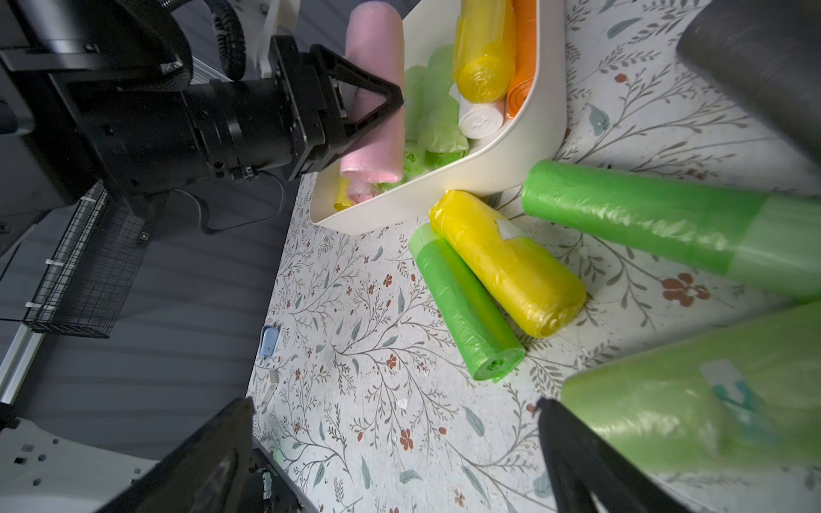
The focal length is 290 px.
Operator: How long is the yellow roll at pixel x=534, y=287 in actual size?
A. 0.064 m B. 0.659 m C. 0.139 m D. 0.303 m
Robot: C. 0.139 m
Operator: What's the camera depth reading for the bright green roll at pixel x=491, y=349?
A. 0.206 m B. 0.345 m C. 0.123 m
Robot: A. 0.206 m
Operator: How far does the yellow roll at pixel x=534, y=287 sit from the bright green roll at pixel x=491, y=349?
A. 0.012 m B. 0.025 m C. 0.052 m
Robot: C. 0.052 m
